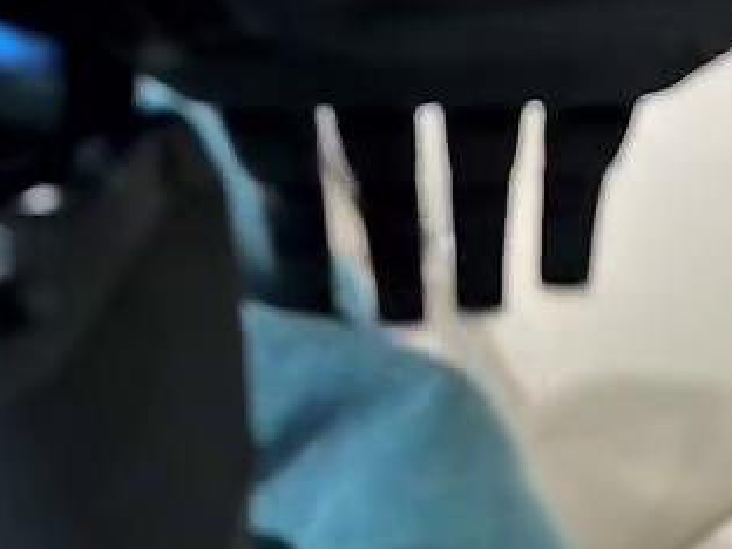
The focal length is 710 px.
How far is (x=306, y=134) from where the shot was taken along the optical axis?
100mm

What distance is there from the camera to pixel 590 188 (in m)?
0.119

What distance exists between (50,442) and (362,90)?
1.60 inches

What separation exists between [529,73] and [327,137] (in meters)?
0.061

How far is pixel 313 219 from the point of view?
0.379 ft

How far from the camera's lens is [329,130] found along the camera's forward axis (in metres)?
0.113

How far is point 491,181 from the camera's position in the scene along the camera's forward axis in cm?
11.1

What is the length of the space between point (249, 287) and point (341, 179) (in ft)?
0.518

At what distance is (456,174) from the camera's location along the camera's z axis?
0.110 meters

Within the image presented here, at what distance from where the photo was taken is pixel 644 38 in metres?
0.065

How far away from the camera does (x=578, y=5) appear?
0.190 feet

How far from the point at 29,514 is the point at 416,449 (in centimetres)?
5.8

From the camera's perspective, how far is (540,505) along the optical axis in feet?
0.378

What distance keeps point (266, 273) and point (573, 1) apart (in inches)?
2.93

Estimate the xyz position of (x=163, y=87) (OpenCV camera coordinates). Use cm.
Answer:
(-2.0, -1.9, 7.6)

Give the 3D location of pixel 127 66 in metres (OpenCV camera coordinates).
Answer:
(-0.021, -0.018, 0.065)

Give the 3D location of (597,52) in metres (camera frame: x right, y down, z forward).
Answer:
(0.023, -0.022, 0.067)
